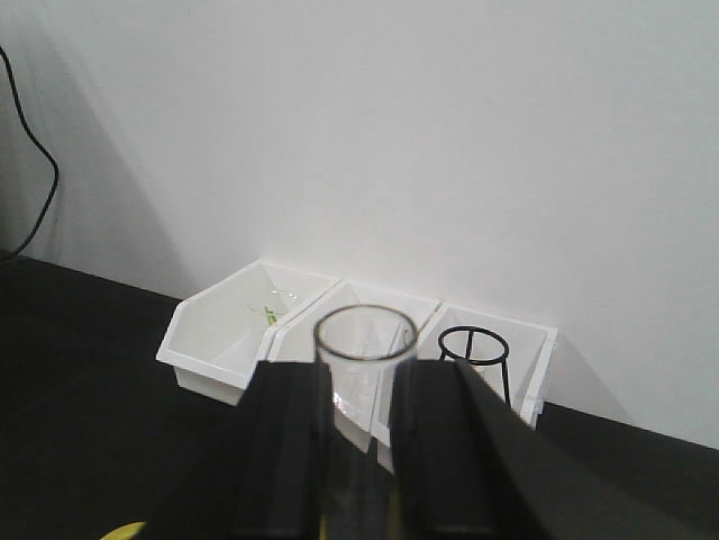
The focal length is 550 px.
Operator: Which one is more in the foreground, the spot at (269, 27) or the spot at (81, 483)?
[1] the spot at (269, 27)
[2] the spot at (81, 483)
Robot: 2
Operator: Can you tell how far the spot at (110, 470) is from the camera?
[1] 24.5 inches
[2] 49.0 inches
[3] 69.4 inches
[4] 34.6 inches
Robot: 1
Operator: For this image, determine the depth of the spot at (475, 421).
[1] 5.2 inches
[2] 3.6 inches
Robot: 2
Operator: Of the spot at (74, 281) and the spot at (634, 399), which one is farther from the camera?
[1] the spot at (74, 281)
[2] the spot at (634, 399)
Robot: 1
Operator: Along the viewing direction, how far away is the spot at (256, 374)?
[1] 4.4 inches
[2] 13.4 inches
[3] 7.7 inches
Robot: 1
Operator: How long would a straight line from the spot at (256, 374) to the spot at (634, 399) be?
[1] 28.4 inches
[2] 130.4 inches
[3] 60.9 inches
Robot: 1
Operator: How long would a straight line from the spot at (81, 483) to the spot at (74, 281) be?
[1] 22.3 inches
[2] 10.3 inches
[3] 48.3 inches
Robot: 1
